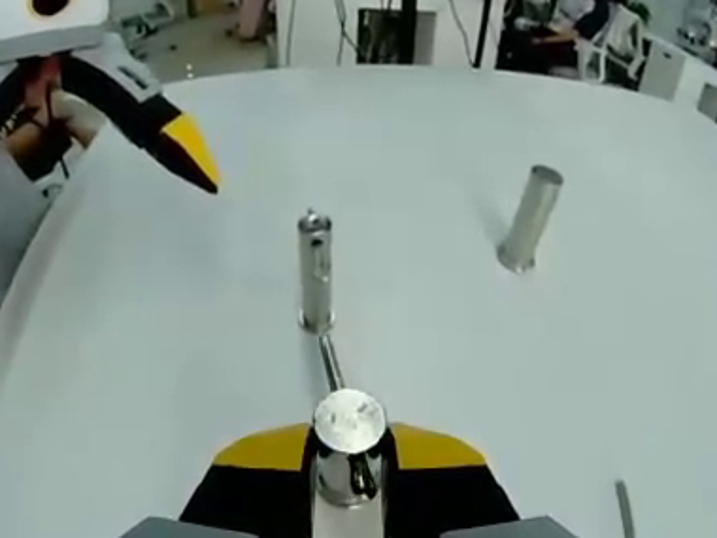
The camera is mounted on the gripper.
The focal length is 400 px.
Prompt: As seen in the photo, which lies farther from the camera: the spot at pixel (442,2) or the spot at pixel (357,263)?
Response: The spot at pixel (442,2).

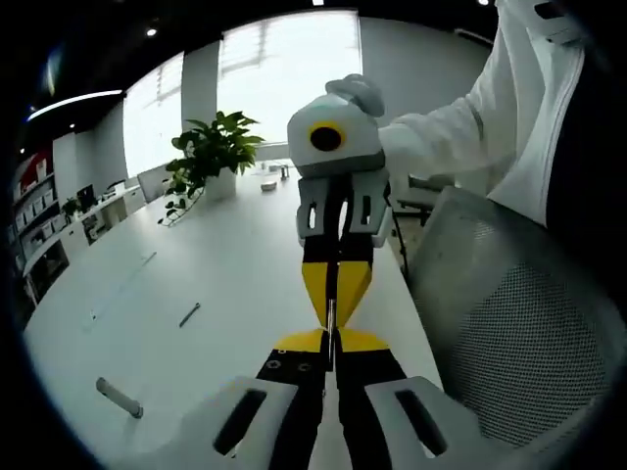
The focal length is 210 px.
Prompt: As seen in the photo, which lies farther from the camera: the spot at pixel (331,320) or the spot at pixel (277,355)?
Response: The spot at pixel (331,320).

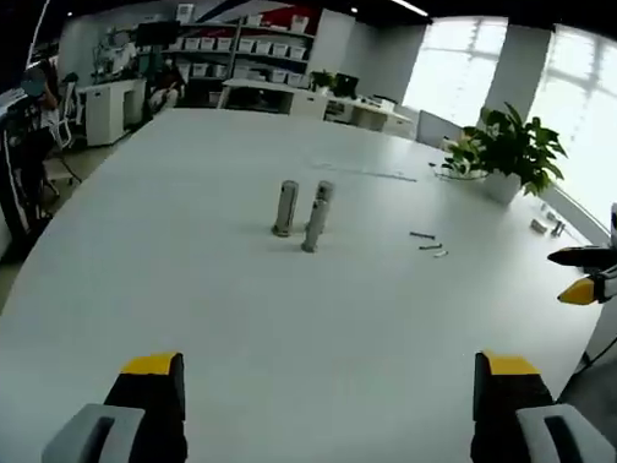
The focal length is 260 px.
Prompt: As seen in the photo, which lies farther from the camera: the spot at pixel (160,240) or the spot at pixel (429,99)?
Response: The spot at pixel (429,99).

